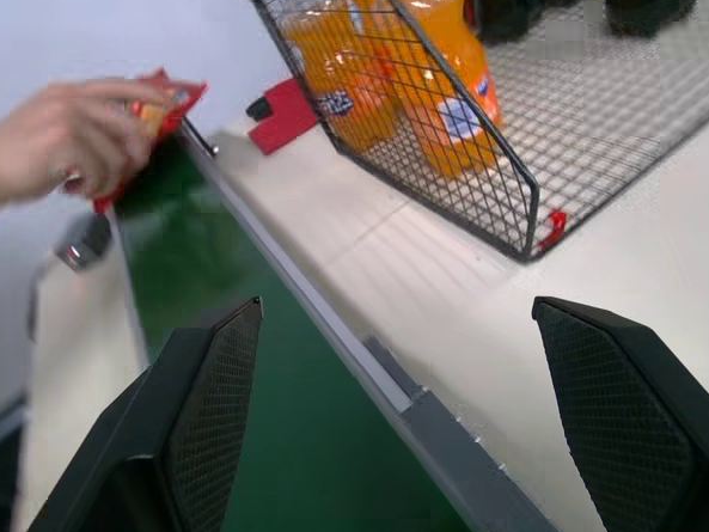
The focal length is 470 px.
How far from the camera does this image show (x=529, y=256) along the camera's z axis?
26.6 cm

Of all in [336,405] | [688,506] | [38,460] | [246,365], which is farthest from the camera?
[38,460]

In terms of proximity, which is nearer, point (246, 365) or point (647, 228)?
point (246, 365)

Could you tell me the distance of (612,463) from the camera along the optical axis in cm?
7.5

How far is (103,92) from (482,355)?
339 mm

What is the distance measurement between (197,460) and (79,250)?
579mm

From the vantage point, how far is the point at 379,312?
294 mm

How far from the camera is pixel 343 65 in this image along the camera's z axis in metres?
0.353

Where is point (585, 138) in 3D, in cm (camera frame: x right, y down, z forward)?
(15.5, -8.6, 31.4)

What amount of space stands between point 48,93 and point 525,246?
1.156 ft

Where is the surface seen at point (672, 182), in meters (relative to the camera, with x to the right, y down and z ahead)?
(0.178, -0.047, 0.260)

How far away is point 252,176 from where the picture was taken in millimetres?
499

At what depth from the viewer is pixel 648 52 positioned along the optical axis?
1.142ft

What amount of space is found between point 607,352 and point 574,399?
0.017 meters

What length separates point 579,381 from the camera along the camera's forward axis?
0.286 ft

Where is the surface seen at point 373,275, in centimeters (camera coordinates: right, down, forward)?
(1.3, 0.7, 32.0)

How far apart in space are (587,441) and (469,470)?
2.38 inches

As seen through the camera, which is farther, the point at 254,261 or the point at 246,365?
the point at 254,261

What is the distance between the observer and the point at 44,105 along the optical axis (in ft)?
1.099

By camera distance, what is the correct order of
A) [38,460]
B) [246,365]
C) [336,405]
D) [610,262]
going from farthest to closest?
[38,460] → [610,262] → [336,405] → [246,365]

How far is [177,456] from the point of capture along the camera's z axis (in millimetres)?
61

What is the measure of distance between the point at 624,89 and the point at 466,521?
327mm

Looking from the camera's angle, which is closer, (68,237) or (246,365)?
(246,365)
